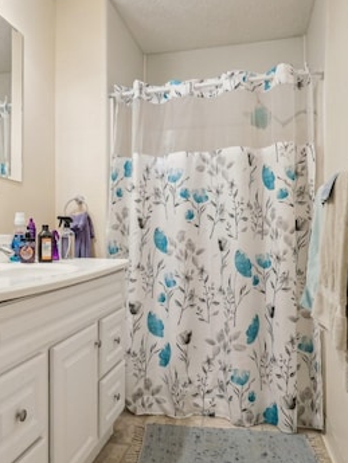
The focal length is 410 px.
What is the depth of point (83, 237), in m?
2.23
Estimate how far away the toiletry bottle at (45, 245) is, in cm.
184.6
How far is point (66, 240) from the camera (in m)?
2.15
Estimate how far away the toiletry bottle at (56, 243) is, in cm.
195.9
